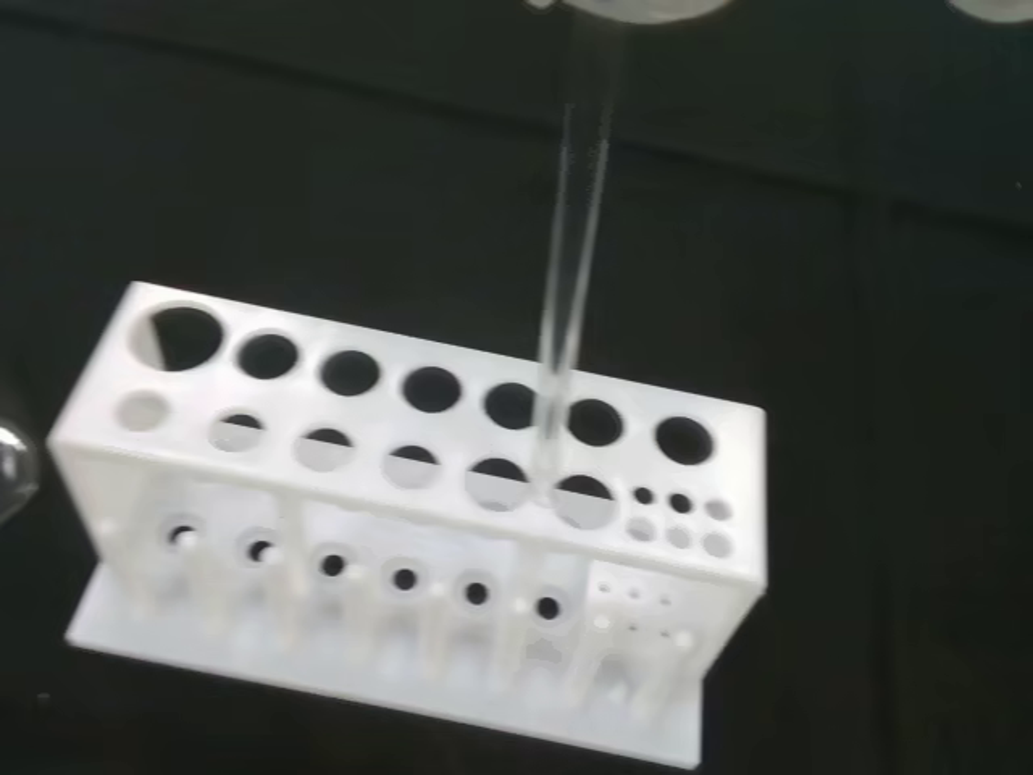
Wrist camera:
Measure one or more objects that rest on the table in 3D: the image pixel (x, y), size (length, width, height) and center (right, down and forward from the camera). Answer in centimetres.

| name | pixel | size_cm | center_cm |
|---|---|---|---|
| white test tube rack | [299, 502] | [22.5, 10.3, 8.9] | [-3.5, 4.9, 35.3] |

